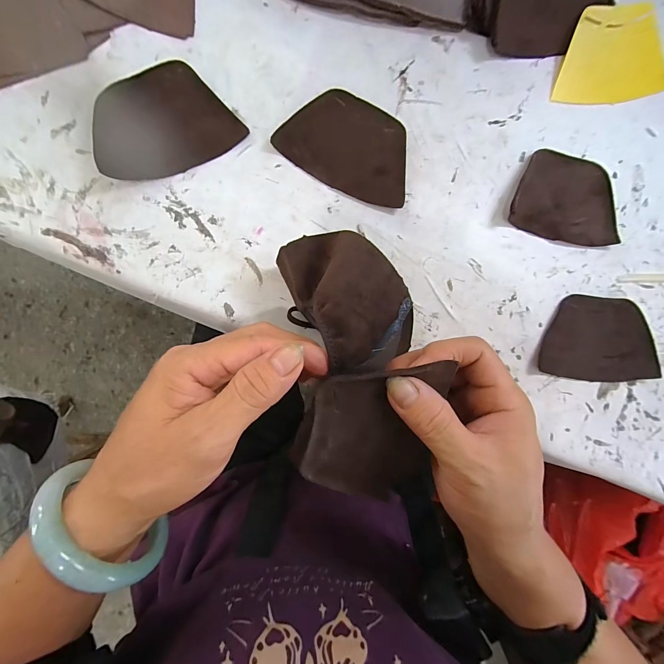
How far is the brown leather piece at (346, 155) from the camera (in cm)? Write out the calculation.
Endpoints: (275, 130), (404, 201)
Real span ≈ 11.9 cm
Span in the image = √((404 − 275)² + (201 − 130)²) = 147 px
Focal length ≈ 320 px
Depth = focal length × real span ÷ span in the image = 320 × 11.9 ÷ 147 = 25.9 cm
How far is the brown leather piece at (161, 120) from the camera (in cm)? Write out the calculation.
Endpoints: (97, 168), (232, 111)
Real span ≈ 10.9 cm
Span in the image = √((232 − 97)² + (168 − 111)²) = 147 px
Depth = focal length × real span ÷ span in the image = 320 × 10.9 ÷ 147 = 23.7 cm
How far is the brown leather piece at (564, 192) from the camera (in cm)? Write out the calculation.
Endpoints: (507, 216), (616, 216)
Real span ≈ 9.4 cm
Span in the image = 616 − 507 = 109 px
Depth = focal length × real span ÷ span in the image = 320 × 9.4 ÷ 109 = 27.6 cm
